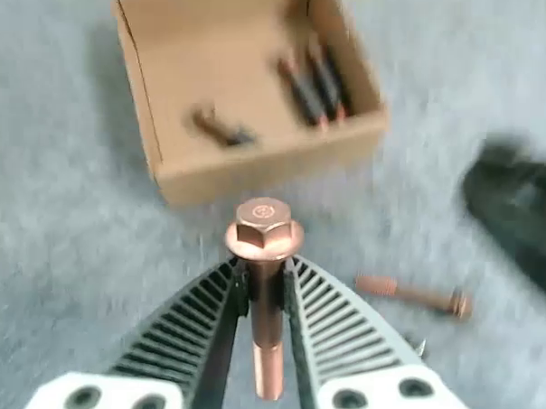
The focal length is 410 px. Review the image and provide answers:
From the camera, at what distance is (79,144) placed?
0.978 ft

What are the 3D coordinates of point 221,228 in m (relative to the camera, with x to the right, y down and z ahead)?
(-0.035, 0.017, 0.281)

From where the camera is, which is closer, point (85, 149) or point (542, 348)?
point (542, 348)

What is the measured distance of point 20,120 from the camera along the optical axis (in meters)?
0.302

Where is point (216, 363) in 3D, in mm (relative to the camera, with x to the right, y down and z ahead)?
(-13, 37, 94)

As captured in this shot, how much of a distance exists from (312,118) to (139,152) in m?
0.129

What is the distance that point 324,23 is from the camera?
320mm

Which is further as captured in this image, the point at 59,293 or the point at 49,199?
the point at 49,199

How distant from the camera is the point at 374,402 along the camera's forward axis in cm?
7.3

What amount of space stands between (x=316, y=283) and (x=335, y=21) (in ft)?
0.806

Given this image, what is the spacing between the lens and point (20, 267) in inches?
10.32

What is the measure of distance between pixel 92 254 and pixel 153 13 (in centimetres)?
18.2

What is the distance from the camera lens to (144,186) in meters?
0.289

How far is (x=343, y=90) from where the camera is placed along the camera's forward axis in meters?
0.309

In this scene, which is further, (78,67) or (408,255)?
(78,67)

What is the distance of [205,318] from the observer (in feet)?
0.323

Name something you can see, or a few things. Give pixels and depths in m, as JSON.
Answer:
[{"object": "copper bolt", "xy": [264, 232], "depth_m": 0.112}]

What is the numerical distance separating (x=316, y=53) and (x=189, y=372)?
0.282 meters
